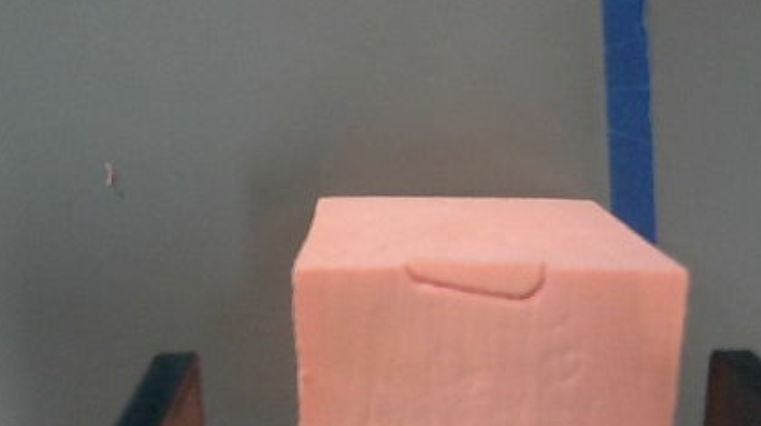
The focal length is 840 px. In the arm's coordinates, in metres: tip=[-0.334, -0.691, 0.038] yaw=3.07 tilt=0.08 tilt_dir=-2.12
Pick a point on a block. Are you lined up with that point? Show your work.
Block: pixel (490, 340)
Where the gripper would land: (451, 375)
Error right in the picture ≈ 0.004 m
Error up in the picture ≈ 0.015 m
Picture right, in the arm's axes = (cos(yaw), sin(yaw)) = (cos(3.07), sin(3.07)) = (-0.997, 0.072)
Picture up, in the arm's axes = (-sin(yaw), cos(yaw)) = (-0.072, -0.997)
Move = error right · picture right + error up · picture up = 0.004 · (-0.997, 0.072) + 0.015 · (-0.072, -0.997) = (-0.005, -0.015) m
Target = tip + move = (-0.334, -0.691) + (-0.005, -0.015) = (-0.339, -0.706) m
Distance to move = √((-0.005)² + (-0.015)²) = 0.016 m
Lined up (within 0.02 m)? 0.016 < 0.02, so yes
